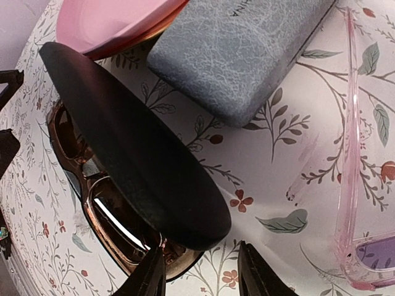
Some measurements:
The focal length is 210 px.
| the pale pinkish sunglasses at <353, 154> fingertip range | 9 cm |
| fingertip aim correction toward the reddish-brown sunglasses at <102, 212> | left by 6 cm, then up by 1 cm |
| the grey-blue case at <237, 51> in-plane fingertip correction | right by 2 cm, then up by 9 cm |
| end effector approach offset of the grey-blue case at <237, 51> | 3 cm |
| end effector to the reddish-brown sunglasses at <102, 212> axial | 2 cm |
